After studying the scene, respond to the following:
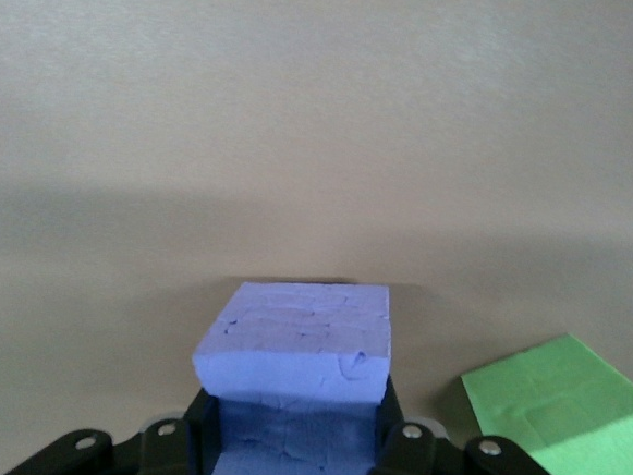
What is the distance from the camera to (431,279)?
203 millimetres

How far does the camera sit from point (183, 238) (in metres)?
0.20

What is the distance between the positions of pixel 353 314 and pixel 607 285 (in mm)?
139

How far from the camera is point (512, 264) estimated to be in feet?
0.66

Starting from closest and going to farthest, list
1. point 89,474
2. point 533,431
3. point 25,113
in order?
point 89,474, point 533,431, point 25,113

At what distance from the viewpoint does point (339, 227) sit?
0.20 metres

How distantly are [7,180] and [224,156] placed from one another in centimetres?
10.2

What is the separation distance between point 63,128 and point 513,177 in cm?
20.4

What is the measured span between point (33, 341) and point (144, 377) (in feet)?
0.19

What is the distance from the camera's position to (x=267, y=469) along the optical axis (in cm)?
13.3

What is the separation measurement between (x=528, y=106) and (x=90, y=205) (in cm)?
20.4

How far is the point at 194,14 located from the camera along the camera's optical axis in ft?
0.59

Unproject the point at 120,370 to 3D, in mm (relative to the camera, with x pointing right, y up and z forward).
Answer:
(-102, -69, 219)

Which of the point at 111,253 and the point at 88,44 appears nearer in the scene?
the point at 88,44

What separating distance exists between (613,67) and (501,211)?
0.08 m

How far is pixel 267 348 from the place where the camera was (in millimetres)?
129

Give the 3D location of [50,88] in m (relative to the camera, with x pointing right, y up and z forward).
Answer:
(-0.116, 0.065, 0.187)

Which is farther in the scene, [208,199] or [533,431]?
[208,199]

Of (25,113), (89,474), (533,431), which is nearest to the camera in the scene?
(89,474)

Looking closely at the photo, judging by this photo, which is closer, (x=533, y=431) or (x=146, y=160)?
(x=533, y=431)

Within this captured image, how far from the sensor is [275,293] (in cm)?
17.1

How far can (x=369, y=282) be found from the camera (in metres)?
0.20

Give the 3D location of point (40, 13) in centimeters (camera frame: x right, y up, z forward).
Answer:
(-11.5, 9.3, 18.0)
